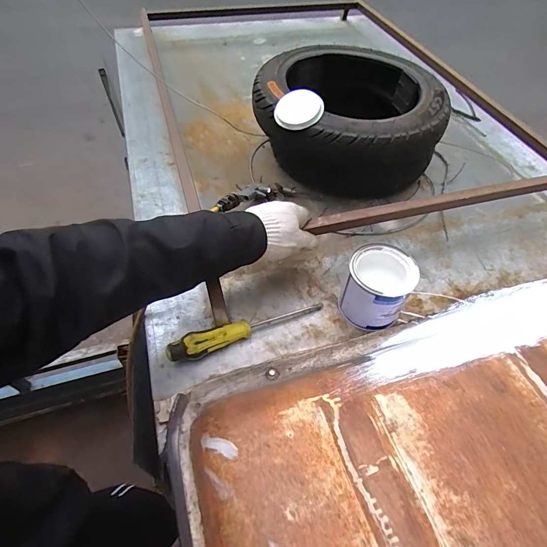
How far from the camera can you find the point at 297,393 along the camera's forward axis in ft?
1.331

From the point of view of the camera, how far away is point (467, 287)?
574 mm

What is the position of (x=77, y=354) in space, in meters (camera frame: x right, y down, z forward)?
(-0.623, 0.255, 1.127)

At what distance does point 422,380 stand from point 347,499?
6.12 inches

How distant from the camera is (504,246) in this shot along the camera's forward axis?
0.636 m

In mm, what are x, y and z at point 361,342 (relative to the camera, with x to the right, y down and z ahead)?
(123, 97, 497)

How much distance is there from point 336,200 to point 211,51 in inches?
29.18

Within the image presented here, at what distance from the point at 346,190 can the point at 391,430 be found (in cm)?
42.7

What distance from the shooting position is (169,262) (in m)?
0.360

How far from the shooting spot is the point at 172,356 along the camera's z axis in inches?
17.78

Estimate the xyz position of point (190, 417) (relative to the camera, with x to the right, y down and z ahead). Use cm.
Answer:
(-9.8, 17.2, 42.4)

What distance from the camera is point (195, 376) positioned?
0.462 m

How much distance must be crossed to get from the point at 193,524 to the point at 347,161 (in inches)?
21.24

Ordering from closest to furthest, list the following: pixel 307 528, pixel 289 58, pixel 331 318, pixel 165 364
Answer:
pixel 307 528 < pixel 165 364 < pixel 331 318 < pixel 289 58

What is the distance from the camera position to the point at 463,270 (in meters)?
0.594

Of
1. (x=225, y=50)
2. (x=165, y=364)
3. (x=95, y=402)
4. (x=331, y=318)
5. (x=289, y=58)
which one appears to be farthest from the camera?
(x=95, y=402)

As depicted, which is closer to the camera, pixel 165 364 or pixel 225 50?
pixel 165 364

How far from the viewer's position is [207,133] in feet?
2.690

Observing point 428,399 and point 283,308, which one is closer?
point 428,399

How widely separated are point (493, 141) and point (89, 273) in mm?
935

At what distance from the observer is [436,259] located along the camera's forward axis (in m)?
0.607

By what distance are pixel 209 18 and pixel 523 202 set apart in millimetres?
1003
